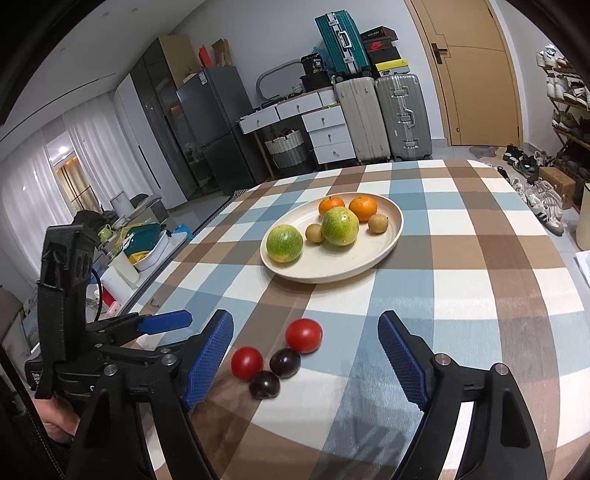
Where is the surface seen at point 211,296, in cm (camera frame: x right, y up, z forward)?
(-13.8, -5.9, 30.7)

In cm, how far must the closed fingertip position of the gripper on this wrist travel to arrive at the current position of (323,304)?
10.9

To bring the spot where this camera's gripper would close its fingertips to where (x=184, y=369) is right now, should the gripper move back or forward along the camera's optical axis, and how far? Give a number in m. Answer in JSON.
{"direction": "back", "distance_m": 0.061}

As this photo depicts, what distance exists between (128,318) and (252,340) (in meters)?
0.14

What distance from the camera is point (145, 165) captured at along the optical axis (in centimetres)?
263.8

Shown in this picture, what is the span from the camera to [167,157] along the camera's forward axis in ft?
8.08

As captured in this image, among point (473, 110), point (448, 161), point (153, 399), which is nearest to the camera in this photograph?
point (153, 399)

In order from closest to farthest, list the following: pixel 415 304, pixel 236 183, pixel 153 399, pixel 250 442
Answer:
pixel 153 399 → pixel 250 442 → pixel 415 304 → pixel 236 183

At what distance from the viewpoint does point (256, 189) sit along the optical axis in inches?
25.55

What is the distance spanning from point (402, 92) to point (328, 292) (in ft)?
5.60

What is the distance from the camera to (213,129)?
192.5 cm

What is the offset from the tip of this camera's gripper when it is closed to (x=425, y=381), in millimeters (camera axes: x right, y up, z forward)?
(42, -9, -65)

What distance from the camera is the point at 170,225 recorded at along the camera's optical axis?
1662 mm

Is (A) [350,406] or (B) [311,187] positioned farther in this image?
(B) [311,187]

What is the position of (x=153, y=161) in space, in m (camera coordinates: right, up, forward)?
(-2.260, 1.401, 2.576)

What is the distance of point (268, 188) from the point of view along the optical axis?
61.9 centimetres

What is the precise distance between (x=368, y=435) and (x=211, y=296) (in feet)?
0.88

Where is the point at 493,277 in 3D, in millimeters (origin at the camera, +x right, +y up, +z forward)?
(199, -22, 177)

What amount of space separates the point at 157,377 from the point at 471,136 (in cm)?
257.2

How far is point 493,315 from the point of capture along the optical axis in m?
0.15

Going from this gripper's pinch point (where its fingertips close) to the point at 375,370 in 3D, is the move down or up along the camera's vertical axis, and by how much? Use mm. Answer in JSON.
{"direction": "down", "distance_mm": 56}

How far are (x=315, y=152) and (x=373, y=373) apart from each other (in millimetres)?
1972

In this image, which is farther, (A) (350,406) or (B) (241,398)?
(B) (241,398)

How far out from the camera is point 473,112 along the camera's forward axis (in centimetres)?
138.1

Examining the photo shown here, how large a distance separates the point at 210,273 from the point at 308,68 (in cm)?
186.0

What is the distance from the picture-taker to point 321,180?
53.5 centimetres

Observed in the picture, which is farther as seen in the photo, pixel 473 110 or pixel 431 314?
pixel 473 110
